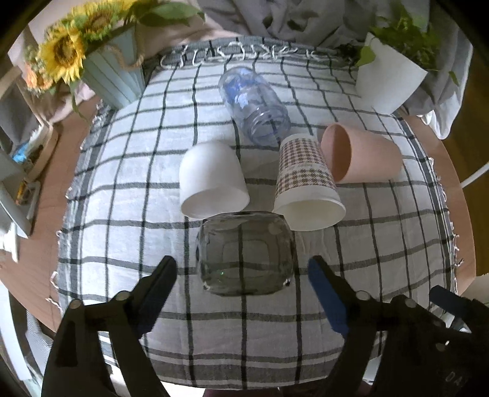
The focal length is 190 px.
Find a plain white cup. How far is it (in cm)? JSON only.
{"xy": [213, 186], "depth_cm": 15.4}
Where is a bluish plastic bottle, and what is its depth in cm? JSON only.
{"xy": [252, 102], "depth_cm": 19.7}
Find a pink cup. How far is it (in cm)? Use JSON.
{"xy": [357, 154], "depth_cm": 16.5}
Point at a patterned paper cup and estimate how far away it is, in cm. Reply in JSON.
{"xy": [301, 170], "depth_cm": 16.4}
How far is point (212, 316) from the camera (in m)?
0.175
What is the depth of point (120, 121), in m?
0.281
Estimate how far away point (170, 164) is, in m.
0.240
